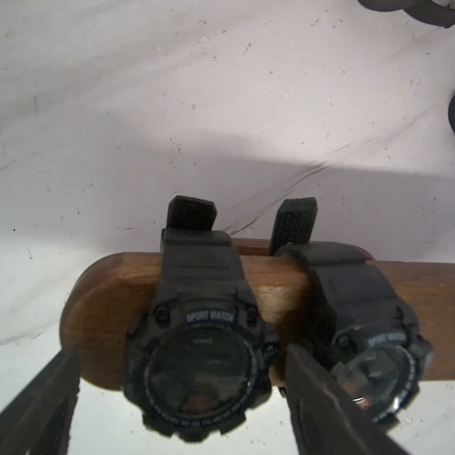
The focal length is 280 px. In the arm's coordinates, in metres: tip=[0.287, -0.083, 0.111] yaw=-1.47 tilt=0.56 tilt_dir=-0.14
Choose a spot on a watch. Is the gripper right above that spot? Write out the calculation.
Watch: pixel (199, 367)
Going straight down, the gripper lands at: (186, 361)
Error right in the picture ≈ 0.002 m
Error up in the picture ≈ 0.002 m
Picture right, in the arm's axes = (cos(yaw), sin(yaw)) = (cos(-1.47), sin(-1.47)) = (0.101, -0.995)
Picture up, in the arm's axes = (-sin(yaw), cos(yaw)) = (0.995, 0.101)
Move = error right · picture right + error up · picture up = 0.002 · (0.101, -0.995) + 0.002 · (0.995, 0.101) = (0.002, -0.002) m
Goal = tip + move = (0.287, -0.083) + (0.002, -0.002) = (0.289, -0.085) m
Length of the move = √(0.002² + (-0.002)²) = 0.003 m
Lined up (within 0.02 m)? 0.003 < 0.02, so yes
